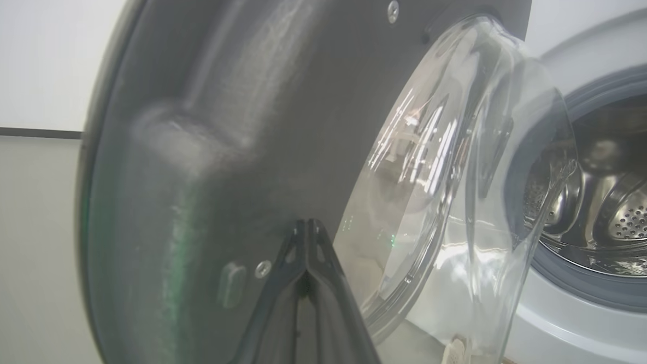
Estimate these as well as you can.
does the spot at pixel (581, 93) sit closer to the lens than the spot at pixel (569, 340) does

yes

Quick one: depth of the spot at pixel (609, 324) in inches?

15.4

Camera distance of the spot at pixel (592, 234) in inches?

24.1

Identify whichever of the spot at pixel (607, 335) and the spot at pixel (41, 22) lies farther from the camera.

spot at pixel (41, 22)

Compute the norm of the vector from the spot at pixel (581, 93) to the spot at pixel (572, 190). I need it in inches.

15.3

